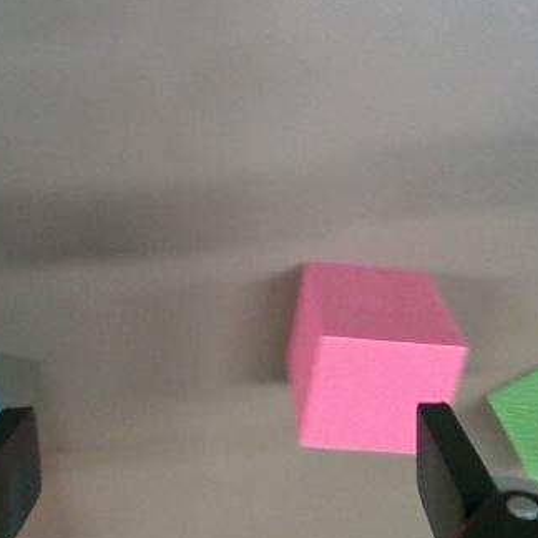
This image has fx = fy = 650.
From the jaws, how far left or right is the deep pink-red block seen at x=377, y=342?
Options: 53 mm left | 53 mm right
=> 53 mm right
